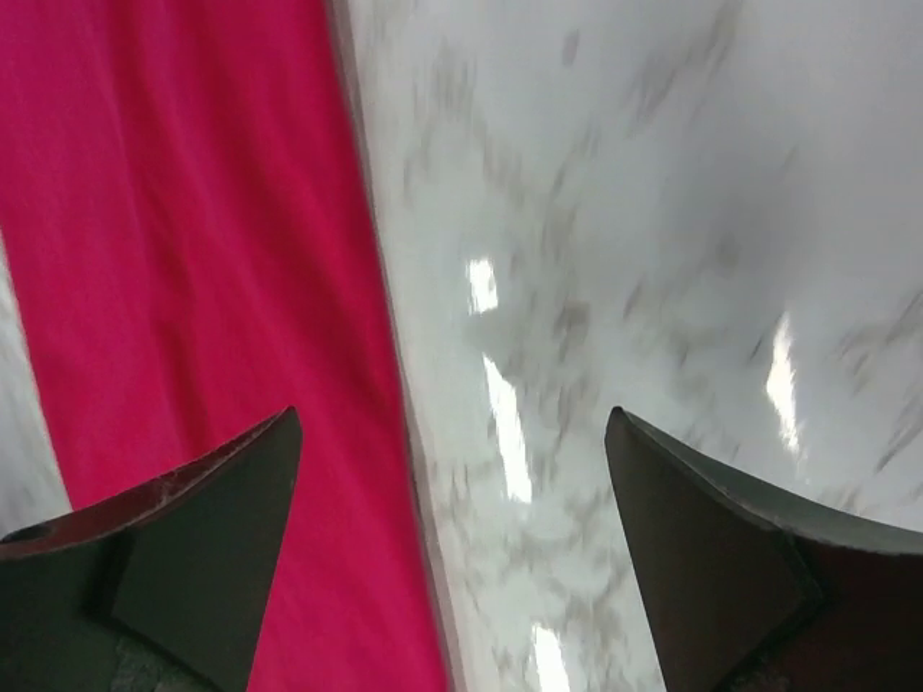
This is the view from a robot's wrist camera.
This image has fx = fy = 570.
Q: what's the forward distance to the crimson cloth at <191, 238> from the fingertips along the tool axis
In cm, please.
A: Around 9.8 cm
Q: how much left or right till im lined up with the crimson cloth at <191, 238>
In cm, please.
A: Left: 10.4 cm
